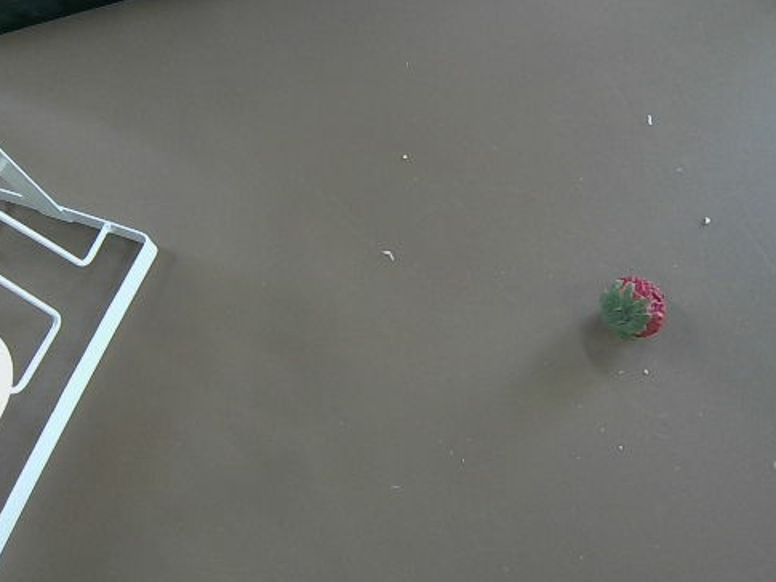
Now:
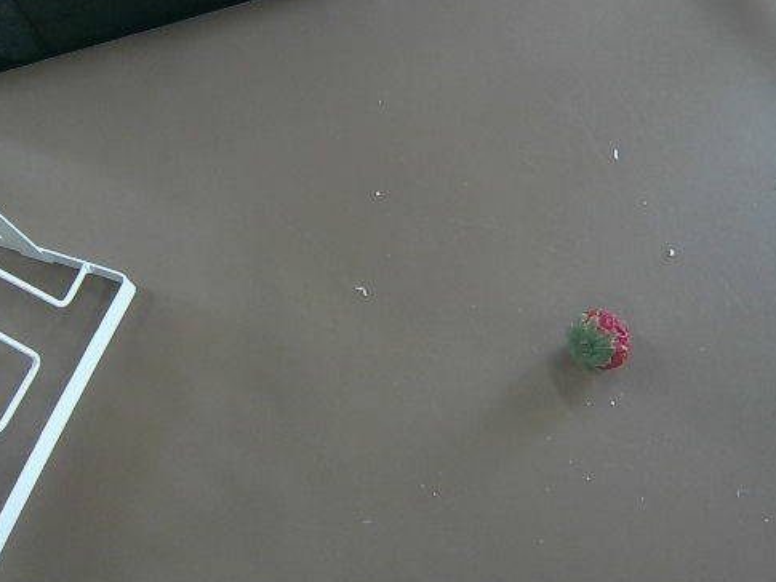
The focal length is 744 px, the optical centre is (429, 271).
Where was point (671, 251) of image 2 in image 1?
[706, 219]
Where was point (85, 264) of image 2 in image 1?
[107, 224]
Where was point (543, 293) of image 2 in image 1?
[574, 259]
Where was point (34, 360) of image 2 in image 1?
[55, 319]
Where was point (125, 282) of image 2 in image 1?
[147, 242]
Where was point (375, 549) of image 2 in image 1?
[402, 515]
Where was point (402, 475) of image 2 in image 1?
[430, 441]
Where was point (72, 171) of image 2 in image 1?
[92, 130]
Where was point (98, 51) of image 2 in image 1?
[118, 9]
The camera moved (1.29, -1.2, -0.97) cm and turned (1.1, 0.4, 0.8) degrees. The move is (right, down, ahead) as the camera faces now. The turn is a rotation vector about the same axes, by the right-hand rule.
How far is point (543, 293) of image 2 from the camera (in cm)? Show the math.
In image 1: (574, 259)
Lens distortion: small
Without the rotation = (574, 259) rotated by (-1.1, -0.4, -0.8) degrees = (569, 271)
Disparity in x = 569 − 543 = 26 px
Pixels from centre = 569 − 429 = 140 px
Depth = (focal length × move right − pixels from centre × move ahead) / disparity = (744 × 1.29 − 140 × (-0.97)) / 26 = (959.76 − (-135.8)) / 26 = 1095.56 / 26 = 42.1 cm
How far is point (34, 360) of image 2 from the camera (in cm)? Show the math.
In image 1: (55, 319)
Lens distortion: small
Without the rotation = (55, 319) rotated by (-1.1, -0.4, -0.8) degrees = (49, 339)
Disparity in y = 339 − 360 = -21 px
Pixels from centre = 339 − 271 = 68 px
Depth = (focal length × move down − pixels from centre × move ahead) / disparity = (744 × (-1.2) − 68 × (-0.97)) / (-21) = (-892.8 − (-65.96)) / (-21) = -826.84 / (-21) = 39.4 cm
